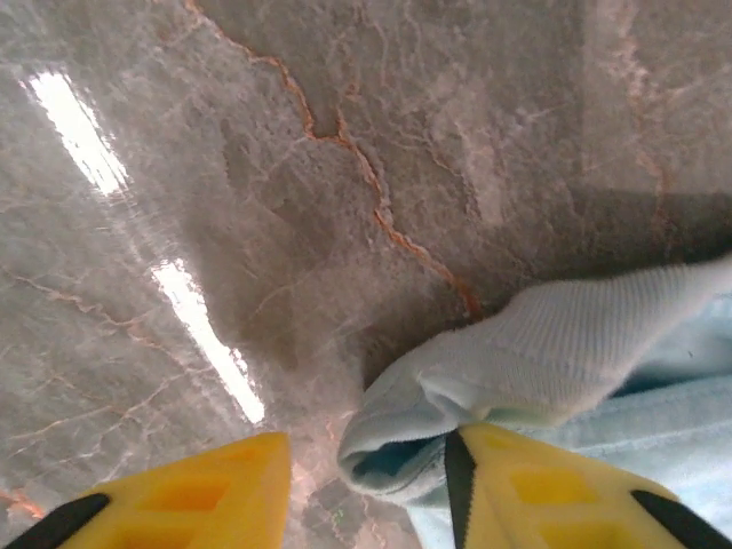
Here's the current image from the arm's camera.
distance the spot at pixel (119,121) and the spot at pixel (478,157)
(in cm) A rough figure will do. 6 centimeters
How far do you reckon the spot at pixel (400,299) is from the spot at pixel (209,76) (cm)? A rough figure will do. 5 centimeters
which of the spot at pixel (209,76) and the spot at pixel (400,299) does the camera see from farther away the spot at pixel (400,299)
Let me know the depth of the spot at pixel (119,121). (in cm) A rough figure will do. 7 centimeters
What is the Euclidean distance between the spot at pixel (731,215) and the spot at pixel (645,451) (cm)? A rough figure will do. 5 centimeters
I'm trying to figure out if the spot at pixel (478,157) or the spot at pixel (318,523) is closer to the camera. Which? the spot at pixel (478,157)
